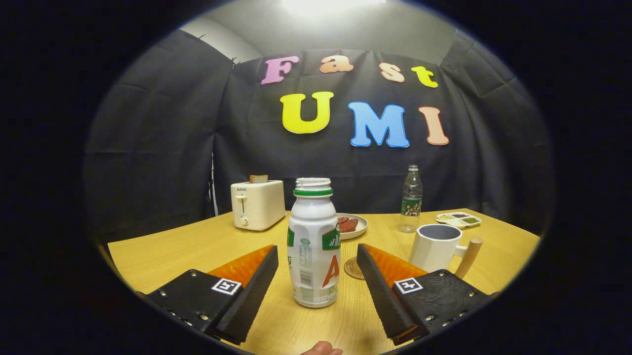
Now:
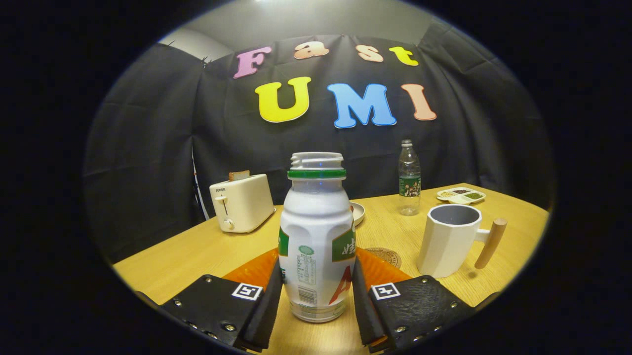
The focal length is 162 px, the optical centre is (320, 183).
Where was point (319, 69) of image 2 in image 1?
[342, 85]
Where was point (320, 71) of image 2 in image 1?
[343, 87]
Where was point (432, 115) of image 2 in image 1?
[445, 140]
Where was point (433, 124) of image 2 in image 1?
[444, 149]
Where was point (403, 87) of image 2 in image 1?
[420, 109]
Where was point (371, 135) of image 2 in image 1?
[383, 156]
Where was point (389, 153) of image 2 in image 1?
[398, 174]
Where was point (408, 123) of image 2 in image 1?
[420, 146]
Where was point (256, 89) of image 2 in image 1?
[282, 98]
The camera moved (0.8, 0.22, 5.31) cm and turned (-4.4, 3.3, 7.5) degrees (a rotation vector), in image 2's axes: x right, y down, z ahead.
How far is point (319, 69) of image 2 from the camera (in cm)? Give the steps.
In image 1: (342, 85)
Lens distortion: too large to triangulate
Estimated depth ≈ 71.0 cm
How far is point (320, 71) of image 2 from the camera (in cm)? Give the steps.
In image 1: (343, 87)
Lens distortion: too large to triangulate
Estimated depth ≈ 71.1 cm
